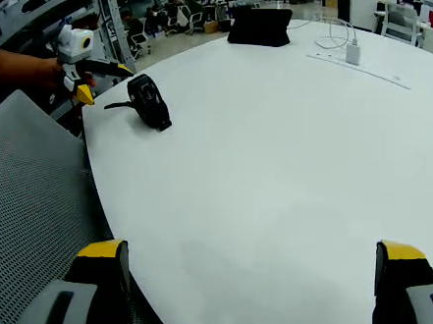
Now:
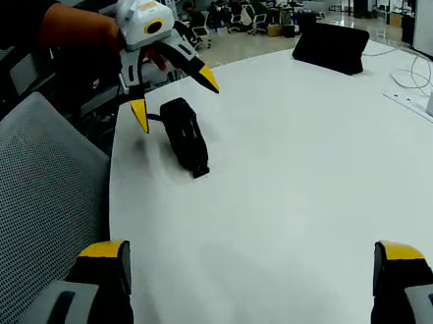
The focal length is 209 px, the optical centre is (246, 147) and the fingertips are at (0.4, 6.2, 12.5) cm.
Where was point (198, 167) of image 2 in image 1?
[162, 122]
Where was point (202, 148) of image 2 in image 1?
[164, 108]
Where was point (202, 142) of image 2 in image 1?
[164, 106]
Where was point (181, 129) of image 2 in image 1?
[146, 93]
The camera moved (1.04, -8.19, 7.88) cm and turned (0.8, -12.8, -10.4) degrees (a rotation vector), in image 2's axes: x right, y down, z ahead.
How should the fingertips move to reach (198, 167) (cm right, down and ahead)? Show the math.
In image 1: (162, 122)
Lens distortion: too large to triangulate
Depth ~ 27.9 cm
Right of the camera = (x - centre x) * depth / focal length = (198 - 246) * 27.9 / 209 = -6.4 cm
Down from the camera = (y - centre y) * depth / focal length = (167 - 147) * 27.9 / 209 = 2.7 cm
From the fingertips = (right, down, depth) - fingertips = (-6.4, 2.7, 27.9) - (0.4, 6.2, 12.5) = (-6.8, -3.5, 15.4) cm
Between the fingers? no
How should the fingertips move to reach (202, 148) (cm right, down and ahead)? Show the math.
In image 1: (164, 108)
Lens distortion: too large to triangulate
Depth ~ 28.0 cm
Right of the camera = (x - centre x) * depth / focal length = (202 - 246) * 28.0 / 209 = -5.9 cm
Down from the camera = (y - centre y) * depth / focal length = (148 - 147) * 28.0 / 209 = 0.1 cm
From the fingertips = (right, down, depth) - fingertips = (-5.9, 0.1, 28.0) - (0.4, 6.2, 12.5) = (-6.3, -6.1, 15.5) cm
Between the fingers? no
